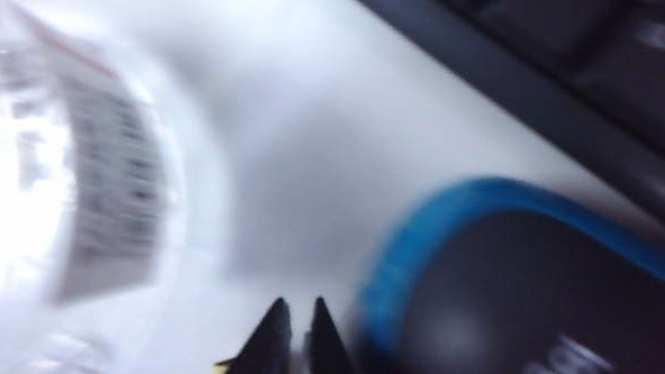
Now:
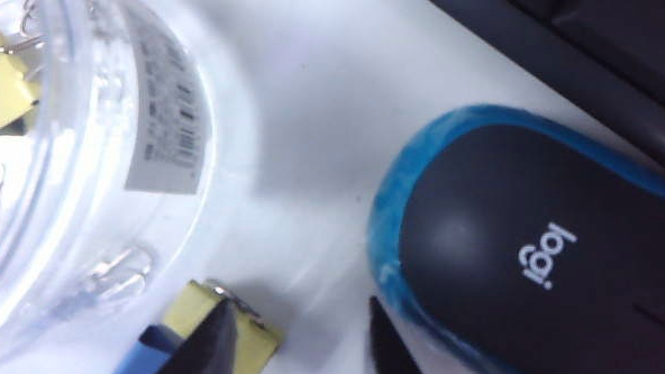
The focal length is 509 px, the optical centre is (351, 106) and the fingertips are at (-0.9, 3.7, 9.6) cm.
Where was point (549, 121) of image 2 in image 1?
[565, 201]
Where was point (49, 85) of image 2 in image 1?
out of view
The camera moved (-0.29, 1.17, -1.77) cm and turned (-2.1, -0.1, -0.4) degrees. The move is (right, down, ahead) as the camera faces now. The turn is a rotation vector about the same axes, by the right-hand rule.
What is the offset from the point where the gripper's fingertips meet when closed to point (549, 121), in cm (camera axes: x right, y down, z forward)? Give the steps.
Same point in image 1: (565, 201)
Lens distortion: small
Corrected for the turn = (565, 201) rotated by (2.1, 0.1, 0.4) degrees = (564, 183)
Shift in y = 183 − 121 = 62 px
Pixels from centre = 183 − 106 = 77 px
Depth = (focal length × move down − pixels from centre × move ahead) / shift = (509 × 1.17 − 77 × (-1.77)) / 62 = (595.53 − (-136.29)) / 62 = 731.82 / 62 = 11.8 cm
Right of the camera = (x − centre x) × depth / focal length = (549 − 351) × 11.8 / 509 = 4.6 cm
Down from the camera = (y − centre y) × depth / focal length = (121 − 106) × 11.8 / 509 = 0.3 cm
Offset = (right, down, depth) − fingertips = (4.6, 0.3, 11.8) − (-0.9, 3.7, 9.6) = (5.5, -3.4, 2.2) cm
Would the fingertips close on that exact spot? no
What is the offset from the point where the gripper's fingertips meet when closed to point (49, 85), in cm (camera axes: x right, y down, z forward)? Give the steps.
Same point in image 1: out of view, so can't triangulate
Estimated depth ≈ 7.7 cm
Right of the camera = (x − centre x) × depth / focal length = (49 − 351) × 7.7 / 509 = -4.6 cm
Down from the camera = (y − centre y) × depth / focal length = (85 − 106) × 7.7 / 509 = -0.3 cm
Offset = (right, down, depth) − fingertips = (-4.6, -0.3, 7.7) − (-0.9, 3.7, 9.6) = (-3.7, -4.0, -1.9) cm
Would the fingertips close on that exact spot? no
